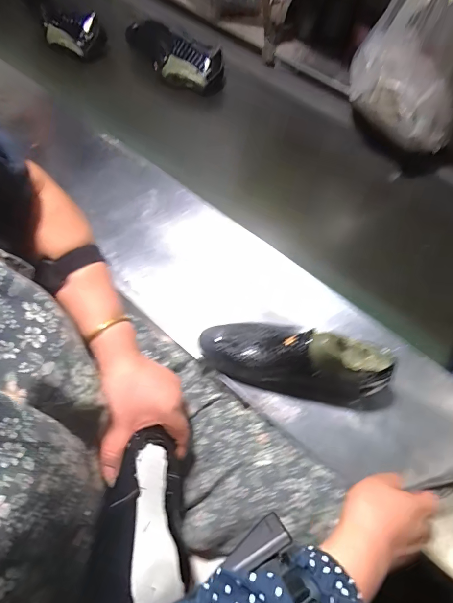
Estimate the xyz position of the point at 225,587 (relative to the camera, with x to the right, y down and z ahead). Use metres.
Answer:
(-0.001, 0.221, 0.268)

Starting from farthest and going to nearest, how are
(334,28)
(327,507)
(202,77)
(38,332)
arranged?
1. (334,28)
2. (202,77)
3. (327,507)
4. (38,332)

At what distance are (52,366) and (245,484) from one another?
269 mm

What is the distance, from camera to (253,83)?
872mm

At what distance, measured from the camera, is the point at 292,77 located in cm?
87.5

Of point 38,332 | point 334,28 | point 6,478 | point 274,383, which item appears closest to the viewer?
point 6,478

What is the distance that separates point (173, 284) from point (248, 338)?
0.18 meters

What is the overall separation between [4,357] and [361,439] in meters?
0.44

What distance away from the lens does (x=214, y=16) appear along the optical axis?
0.94 m

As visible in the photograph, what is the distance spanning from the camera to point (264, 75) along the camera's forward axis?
0.89 metres

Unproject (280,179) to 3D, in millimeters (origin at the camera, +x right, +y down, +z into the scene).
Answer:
(131, -294, 868)

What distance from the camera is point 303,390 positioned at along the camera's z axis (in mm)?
498

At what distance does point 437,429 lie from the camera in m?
0.46

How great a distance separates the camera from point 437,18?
54.5 centimetres

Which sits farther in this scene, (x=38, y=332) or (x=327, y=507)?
(x=327, y=507)

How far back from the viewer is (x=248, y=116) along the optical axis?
2.880 feet

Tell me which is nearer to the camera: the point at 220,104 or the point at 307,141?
the point at 307,141

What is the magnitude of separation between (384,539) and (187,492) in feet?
0.76

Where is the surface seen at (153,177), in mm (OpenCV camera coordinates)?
(-134, -227, 668)

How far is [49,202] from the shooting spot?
38.8 centimetres

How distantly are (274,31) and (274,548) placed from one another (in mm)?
1056

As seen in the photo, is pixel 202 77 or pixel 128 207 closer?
pixel 128 207

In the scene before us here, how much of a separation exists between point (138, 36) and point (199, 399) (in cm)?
89.0
